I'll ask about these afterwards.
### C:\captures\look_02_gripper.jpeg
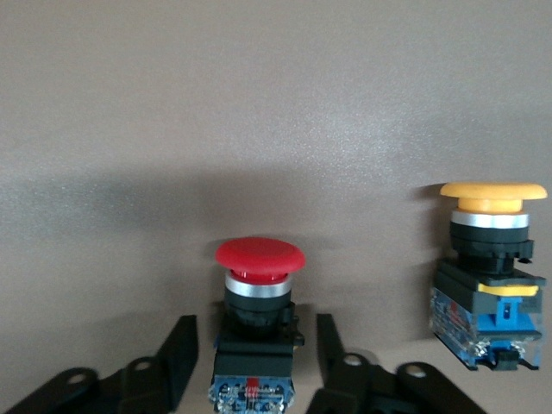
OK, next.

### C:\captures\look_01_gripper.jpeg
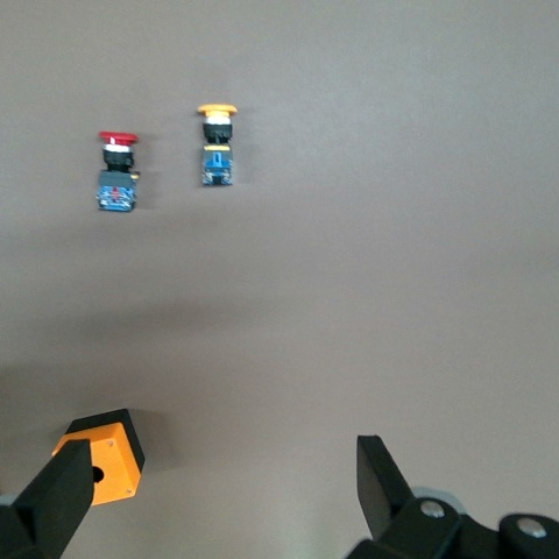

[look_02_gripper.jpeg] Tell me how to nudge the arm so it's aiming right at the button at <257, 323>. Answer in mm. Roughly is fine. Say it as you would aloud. Two millimetres to the right, thirteen millimetres up.
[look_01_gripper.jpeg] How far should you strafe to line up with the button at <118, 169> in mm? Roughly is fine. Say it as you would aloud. One hundred twenty-four millimetres to the left.
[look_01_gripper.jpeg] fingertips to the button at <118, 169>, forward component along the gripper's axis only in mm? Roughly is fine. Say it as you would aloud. Three hundred eleven millimetres.
